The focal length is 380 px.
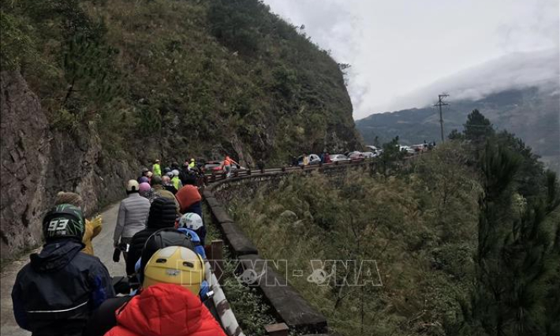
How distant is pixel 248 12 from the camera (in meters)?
45.3

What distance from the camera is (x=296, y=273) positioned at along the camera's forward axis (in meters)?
8.23

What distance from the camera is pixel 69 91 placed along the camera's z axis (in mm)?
12273

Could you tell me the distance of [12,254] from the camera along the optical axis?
7582 millimetres

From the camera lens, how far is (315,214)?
17.7m

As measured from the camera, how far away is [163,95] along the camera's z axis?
88.1ft

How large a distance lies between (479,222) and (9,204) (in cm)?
981

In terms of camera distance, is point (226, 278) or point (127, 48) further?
point (127, 48)

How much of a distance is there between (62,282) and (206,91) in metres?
29.0

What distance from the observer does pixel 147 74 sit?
27.7 meters

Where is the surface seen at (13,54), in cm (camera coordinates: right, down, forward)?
(-600, -256, 853)

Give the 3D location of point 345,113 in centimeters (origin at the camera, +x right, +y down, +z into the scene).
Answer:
(906, -754, 5222)

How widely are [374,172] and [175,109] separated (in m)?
16.2

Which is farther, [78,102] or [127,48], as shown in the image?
[127,48]

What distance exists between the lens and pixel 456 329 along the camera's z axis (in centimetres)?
679

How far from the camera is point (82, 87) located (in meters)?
12.9

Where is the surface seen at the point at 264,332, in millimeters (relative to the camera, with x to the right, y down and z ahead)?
(-175, 1872, 4320)

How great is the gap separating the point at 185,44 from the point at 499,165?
31380mm

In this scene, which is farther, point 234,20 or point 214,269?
point 234,20

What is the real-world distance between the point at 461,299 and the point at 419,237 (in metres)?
9.00

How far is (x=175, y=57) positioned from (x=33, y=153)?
2319 centimetres

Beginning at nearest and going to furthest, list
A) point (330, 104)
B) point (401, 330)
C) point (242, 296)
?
point (242, 296) < point (401, 330) < point (330, 104)

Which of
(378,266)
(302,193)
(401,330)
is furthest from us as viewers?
(302,193)
